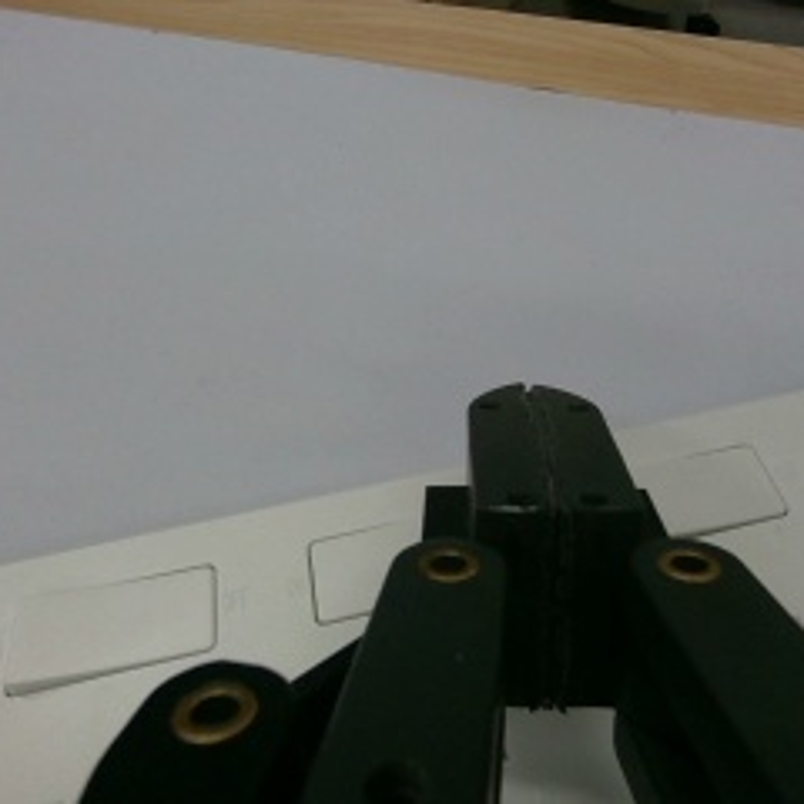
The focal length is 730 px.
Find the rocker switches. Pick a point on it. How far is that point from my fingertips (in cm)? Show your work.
Where the fingertips would meet: at (521, 444), depth ≈ 11.2 cm
Rocker switches: at (108, 624), depth ≈ 10.5 cm
Ahead = object depth - fingertip depth = 10.5 - 11.2 = -0.7 cm
Right of the fingertips ≈ -6.0 cm
Down from the fingertips ≈ 2.6 cm
Distance = √(ahead² + right² + down²) = √((-0.7)² + (-6.0)² + 2.6²) = 6.6 cm
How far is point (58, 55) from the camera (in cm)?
27.5
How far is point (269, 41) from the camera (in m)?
0.318
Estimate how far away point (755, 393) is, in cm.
15.7
